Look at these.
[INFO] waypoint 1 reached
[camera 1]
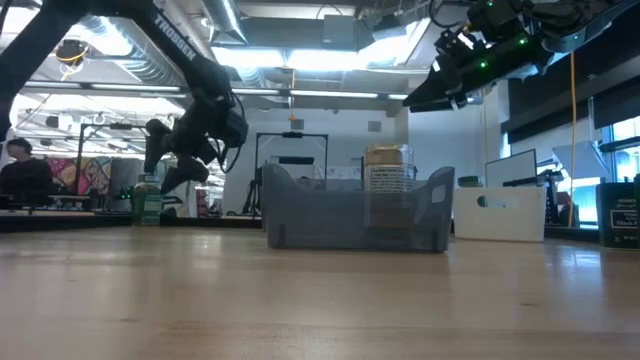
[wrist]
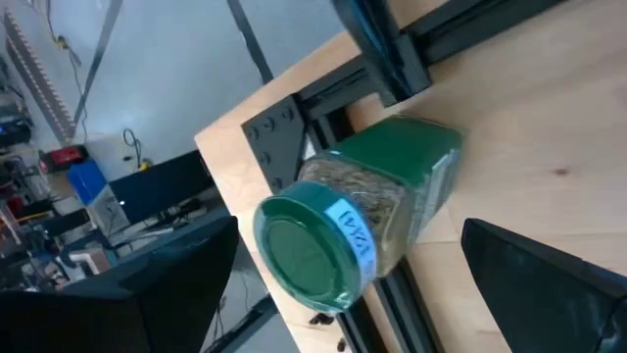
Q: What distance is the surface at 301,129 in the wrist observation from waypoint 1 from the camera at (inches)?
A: 7.8
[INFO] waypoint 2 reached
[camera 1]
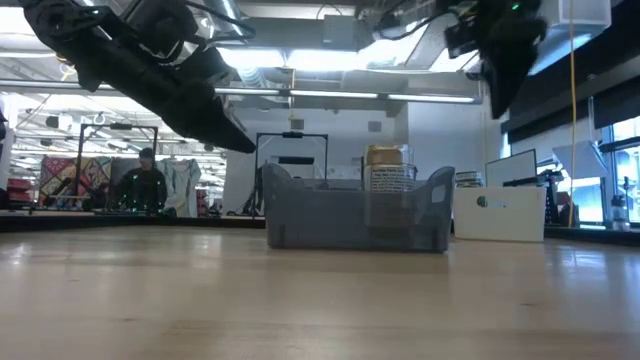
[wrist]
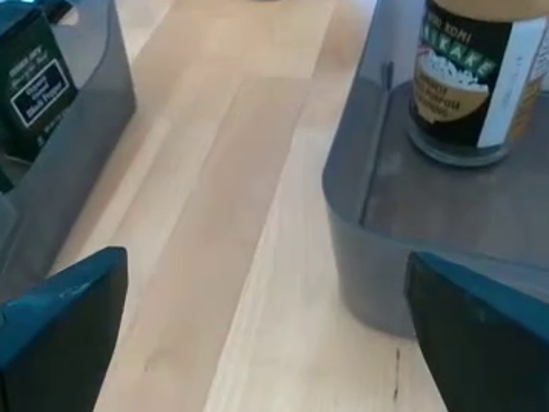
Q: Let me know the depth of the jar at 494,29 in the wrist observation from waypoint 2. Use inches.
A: 8.3
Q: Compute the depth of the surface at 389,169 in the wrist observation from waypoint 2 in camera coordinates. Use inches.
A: 11.1
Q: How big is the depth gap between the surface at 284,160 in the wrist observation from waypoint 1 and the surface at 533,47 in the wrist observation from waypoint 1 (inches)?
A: 3.4
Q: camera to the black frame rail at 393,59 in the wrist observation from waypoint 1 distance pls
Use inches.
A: 5.6
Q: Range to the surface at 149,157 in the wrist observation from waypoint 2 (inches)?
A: 12.0
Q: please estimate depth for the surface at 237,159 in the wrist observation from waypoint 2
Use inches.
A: 11.7
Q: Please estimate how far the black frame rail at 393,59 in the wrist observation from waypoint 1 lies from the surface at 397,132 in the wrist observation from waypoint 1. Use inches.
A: 1.3
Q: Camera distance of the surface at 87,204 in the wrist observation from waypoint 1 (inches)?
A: 136.1
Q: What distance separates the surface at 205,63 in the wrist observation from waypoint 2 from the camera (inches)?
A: 14.2
